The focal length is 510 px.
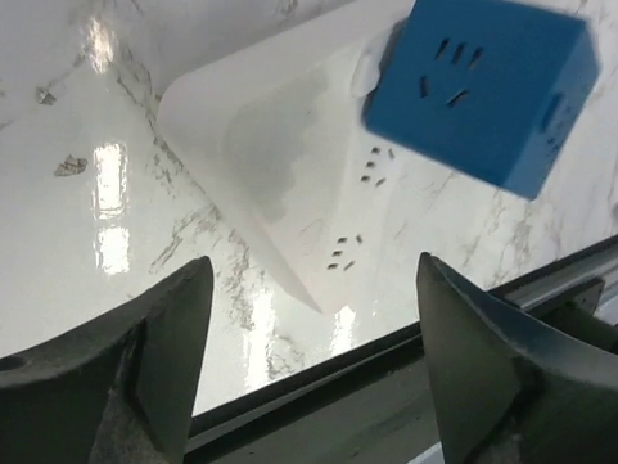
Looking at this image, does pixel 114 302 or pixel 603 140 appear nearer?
pixel 114 302

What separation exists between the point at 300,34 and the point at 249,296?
0.420ft

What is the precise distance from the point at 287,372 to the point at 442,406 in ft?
0.596

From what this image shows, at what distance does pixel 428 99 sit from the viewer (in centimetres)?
17.5

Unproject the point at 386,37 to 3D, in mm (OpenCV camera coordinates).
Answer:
(28, -71, 181)

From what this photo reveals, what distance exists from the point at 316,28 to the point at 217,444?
22.5cm

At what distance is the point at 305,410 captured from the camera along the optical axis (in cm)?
32.0

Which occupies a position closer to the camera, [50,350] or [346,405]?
[50,350]

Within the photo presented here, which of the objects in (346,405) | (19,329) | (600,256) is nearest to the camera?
(19,329)

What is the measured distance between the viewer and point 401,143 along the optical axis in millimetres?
185

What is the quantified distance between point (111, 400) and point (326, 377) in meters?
0.257

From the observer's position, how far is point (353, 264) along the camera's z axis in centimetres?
23.8

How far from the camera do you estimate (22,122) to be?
15.9 cm

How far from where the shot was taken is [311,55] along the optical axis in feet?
0.544

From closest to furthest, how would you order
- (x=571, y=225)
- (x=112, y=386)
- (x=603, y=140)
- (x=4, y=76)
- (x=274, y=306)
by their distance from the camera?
(x=112, y=386), (x=4, y=76), (x=274, y=306), (x=603, y=140), (x=571, y=225)

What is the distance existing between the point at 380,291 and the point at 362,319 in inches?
0.83

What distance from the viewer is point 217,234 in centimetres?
22.3

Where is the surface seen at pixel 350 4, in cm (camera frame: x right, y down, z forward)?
(1.6, -9.1, 19.6)

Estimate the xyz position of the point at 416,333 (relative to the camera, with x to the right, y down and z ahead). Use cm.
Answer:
(7.9, 7.4, 37.3)

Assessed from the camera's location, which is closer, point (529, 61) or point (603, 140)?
point (529, 61)

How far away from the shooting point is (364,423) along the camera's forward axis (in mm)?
364

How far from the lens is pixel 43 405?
60 mm

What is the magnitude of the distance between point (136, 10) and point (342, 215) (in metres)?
0.108
